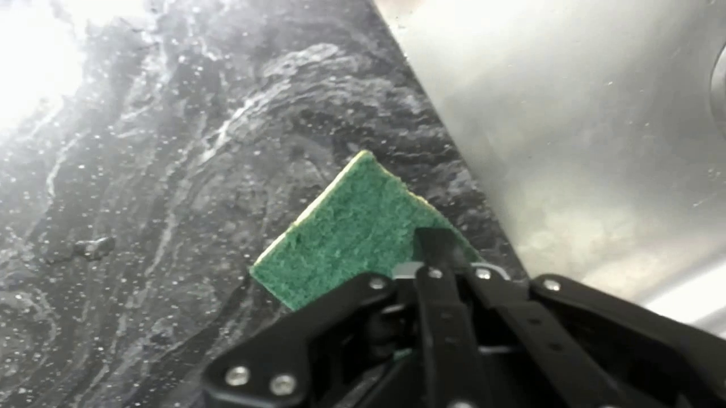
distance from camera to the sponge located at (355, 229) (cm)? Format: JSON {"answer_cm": 17.4}
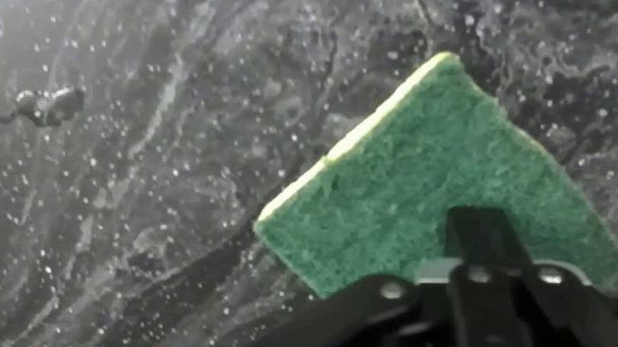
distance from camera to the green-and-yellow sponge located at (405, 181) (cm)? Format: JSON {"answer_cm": 16.6}
